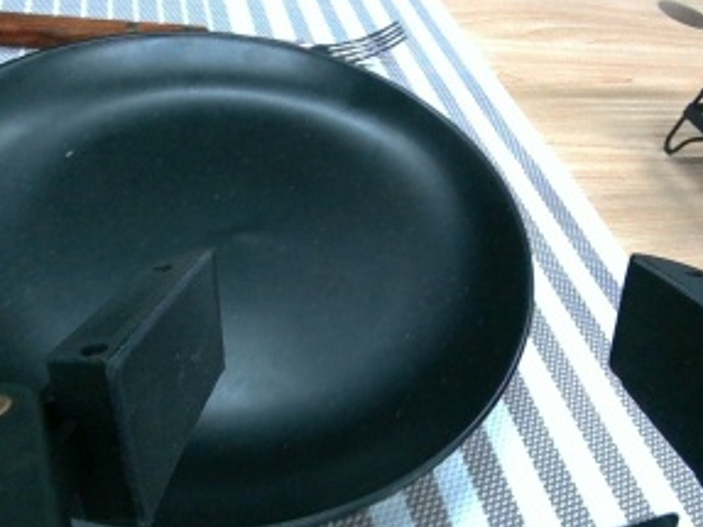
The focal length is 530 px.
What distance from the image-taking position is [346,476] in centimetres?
13.6

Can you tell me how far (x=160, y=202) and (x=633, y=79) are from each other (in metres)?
0.322

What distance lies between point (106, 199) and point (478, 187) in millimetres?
142

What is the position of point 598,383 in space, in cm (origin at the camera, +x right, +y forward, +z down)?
(9.2, 19.3, 4.5)

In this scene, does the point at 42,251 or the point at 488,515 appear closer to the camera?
the point at 488,515

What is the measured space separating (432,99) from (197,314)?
236 millimetres

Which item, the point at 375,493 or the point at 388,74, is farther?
the point at 388,74

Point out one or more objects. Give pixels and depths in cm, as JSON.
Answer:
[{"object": "placemat", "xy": [574, 378], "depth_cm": 19.2}, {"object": "plate", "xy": [219, 194], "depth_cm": 20.9}]

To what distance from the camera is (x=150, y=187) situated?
0.671ft

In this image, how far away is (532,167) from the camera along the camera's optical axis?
26.9cm

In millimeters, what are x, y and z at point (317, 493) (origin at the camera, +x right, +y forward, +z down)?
(-8, 131, 57)

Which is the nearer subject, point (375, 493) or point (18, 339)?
point (375, 493)

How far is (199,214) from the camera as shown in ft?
0.658

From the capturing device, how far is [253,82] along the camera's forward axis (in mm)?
245

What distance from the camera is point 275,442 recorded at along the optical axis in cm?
14.8

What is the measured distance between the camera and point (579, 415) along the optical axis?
183 mm

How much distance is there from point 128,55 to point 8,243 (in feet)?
0.323

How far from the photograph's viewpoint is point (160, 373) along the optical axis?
0.076 meters
